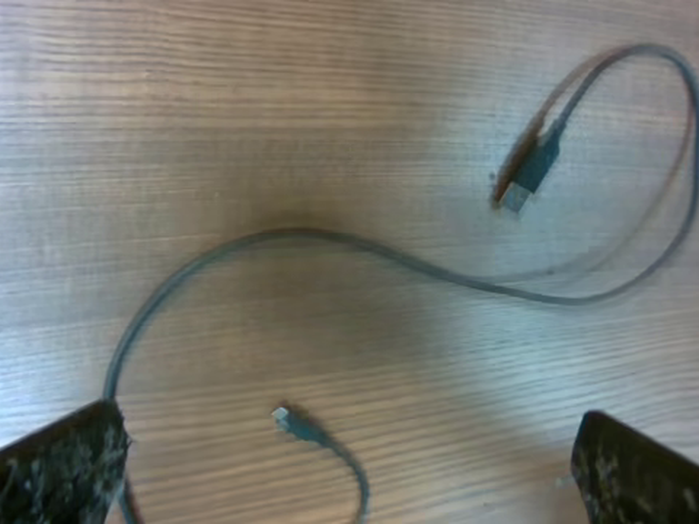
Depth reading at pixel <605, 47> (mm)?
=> 233 mm
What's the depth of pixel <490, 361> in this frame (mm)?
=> 282 mm
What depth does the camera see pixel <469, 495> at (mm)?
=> 320 mm
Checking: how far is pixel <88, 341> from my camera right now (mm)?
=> 205 mm
